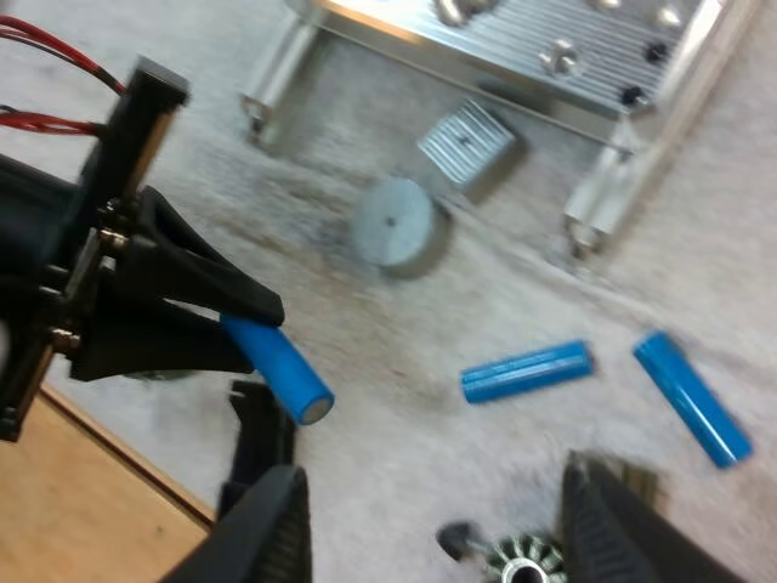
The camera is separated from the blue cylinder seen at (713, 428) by 32.7 cm.
